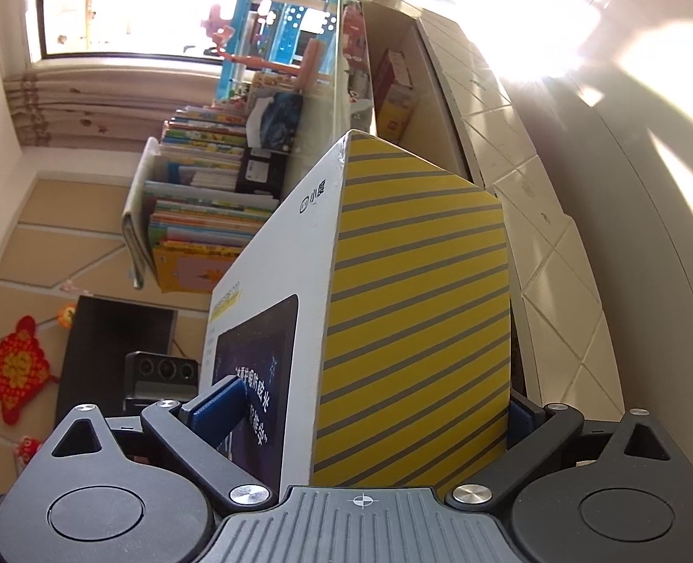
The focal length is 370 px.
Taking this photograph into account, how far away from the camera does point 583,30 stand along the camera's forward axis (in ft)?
1.472

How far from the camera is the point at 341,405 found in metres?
0.086

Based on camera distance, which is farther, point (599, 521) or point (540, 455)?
point (540, 455)

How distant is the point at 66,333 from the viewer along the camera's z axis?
1.662 m

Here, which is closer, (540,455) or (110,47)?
(540,455)

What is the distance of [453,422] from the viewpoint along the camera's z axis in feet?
0.320

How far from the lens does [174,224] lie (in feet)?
2.178

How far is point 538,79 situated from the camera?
1.897 ft

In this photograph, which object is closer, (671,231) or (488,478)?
(488,478)

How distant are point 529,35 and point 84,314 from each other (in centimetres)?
221.7

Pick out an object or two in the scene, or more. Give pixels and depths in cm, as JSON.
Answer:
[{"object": "dark screen", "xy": [111, 351], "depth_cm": 165.9}, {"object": "white cabinet", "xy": [543, 255], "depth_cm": 32.9}]

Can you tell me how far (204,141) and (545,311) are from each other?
2.504ft

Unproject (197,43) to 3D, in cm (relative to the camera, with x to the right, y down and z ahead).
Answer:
(-105.3, -167.3, 210.3)

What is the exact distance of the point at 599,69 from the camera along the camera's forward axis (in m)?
0.426

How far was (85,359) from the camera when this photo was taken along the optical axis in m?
1.584

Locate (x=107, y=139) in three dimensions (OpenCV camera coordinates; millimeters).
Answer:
(-1730, -1042, 2178)

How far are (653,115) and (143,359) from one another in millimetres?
690

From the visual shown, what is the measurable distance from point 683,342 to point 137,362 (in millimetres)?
598
